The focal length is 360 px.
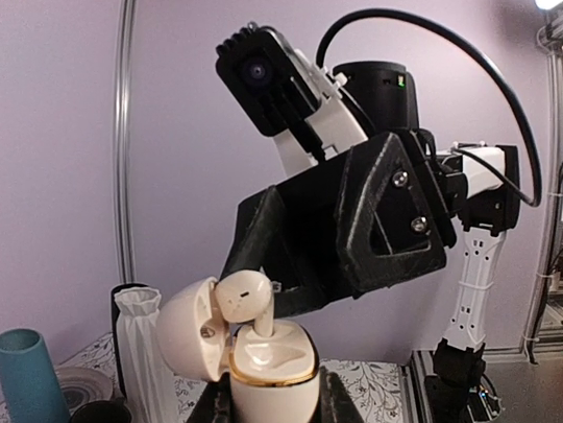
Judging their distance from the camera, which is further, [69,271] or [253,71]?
[69,271]

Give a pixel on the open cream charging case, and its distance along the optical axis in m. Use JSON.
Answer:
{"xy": [269, 379], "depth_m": 0.071}

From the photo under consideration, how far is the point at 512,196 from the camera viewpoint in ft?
1.395

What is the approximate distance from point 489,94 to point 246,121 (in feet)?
1.762

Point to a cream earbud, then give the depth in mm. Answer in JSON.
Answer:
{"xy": [247, 302], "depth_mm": 79}

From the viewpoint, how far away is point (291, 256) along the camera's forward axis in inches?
6.53

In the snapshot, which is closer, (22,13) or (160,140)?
(22,13)

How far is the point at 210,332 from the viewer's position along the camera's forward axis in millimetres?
79

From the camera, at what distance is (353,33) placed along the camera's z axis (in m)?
0.687

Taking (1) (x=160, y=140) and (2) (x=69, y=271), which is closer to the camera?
(2) (x=69, y=271)

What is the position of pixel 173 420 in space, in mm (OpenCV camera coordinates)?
(-177, 346, 501)

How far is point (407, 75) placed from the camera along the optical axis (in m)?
0.234

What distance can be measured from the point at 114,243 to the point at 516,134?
992 millimetres

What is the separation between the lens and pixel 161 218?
850mm

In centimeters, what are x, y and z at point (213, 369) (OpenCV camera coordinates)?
(-1.5, 3.6, 7.5)

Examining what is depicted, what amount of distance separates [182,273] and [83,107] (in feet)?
1.537

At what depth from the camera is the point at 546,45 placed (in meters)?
0.564

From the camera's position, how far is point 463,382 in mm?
484

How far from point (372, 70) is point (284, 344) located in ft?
0.650
